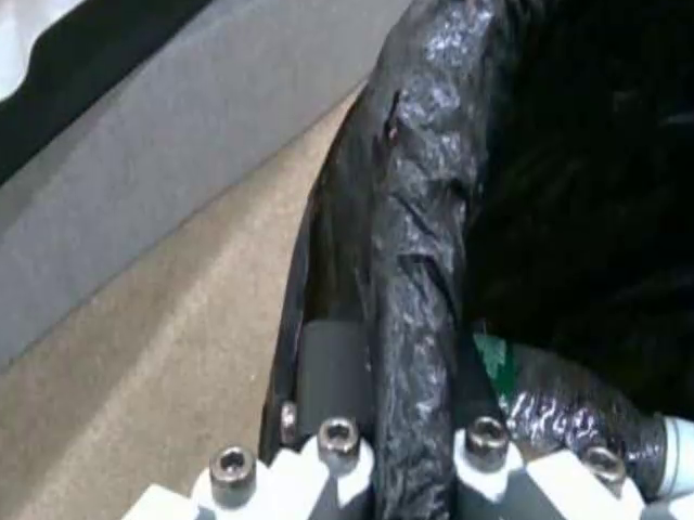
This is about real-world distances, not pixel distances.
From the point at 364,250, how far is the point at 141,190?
0.491m

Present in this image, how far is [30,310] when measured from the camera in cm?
50.3

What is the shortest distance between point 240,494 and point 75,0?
33.4 centimetres

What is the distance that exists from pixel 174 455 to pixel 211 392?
0.061 metres

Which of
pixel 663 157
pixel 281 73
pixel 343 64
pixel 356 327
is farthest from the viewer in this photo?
pixel 343 64

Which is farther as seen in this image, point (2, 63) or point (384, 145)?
point (2, 63)

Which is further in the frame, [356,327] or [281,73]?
[281,73]

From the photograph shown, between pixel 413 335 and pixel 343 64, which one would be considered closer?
pixel 413 335

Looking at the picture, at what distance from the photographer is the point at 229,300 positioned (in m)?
0.588

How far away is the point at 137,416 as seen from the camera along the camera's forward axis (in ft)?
1.663

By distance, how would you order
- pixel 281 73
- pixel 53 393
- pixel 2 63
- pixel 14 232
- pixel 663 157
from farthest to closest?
pixel 281 73
pixel 53 393
pixel 14 232
pixel 2 63
pixel 663 157

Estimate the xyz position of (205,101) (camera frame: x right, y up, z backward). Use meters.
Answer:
(-0.151, 0.126, -0.570)

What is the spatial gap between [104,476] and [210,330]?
0.500ft

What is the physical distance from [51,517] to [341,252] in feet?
1.468

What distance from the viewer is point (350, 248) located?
12.5 centimetres

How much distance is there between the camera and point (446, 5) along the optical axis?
125 millimetres

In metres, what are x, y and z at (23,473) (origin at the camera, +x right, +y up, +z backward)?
(-0.298, -0.147, -0.465)

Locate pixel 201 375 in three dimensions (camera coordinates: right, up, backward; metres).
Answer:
(-0.150, -0.090, -0.537)

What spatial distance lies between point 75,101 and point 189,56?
131 millimetres

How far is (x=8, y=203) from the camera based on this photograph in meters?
0.431

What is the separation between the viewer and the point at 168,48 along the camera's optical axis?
503 mm

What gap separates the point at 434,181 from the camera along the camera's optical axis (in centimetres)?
11.0

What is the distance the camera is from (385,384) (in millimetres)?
97
